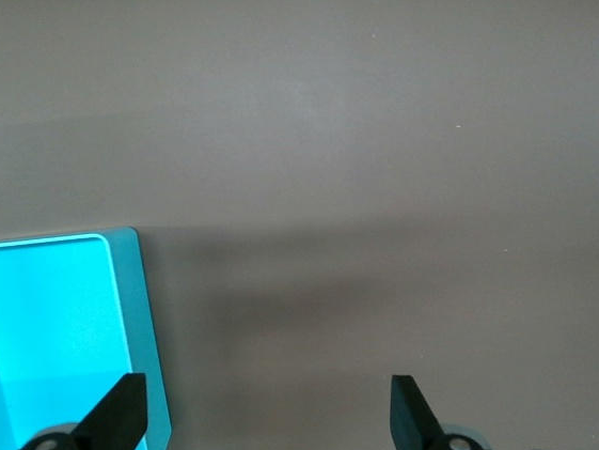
Distance of pixel (330, 58) from camera < 30 centimetres? Write 1 for yes and 0 for no.

0

Estimate the camera's range to the cyan tray seen at (49, 329). Measure in cm.

Close to 55.1 centimetres.

I'd like the distance from the camera to pixel (590, 381). Measure in cm.

Roughly 57.4 centimetres from the viewpoint.

What's the depth to pixel (426, 15) in cm?

Roughly 49.5 centimetres.

For this image, determine the depth of pixel (320, 202). Measure in cm.

It's about 53.1 centimetres away.

how far away is pixel (510, 421) from the camera in this shot
Measure in cm.

Somewhere near 58.4 centimetres.

Need depth of pixel (369, 35) from the camera. Measure in cm.

Close to 49.8 centimetres.

Calculate the distance from the cyan tray seen at (49, 329) to pixel (330, 58). Measure in cm.

About 51.1 centimetres.

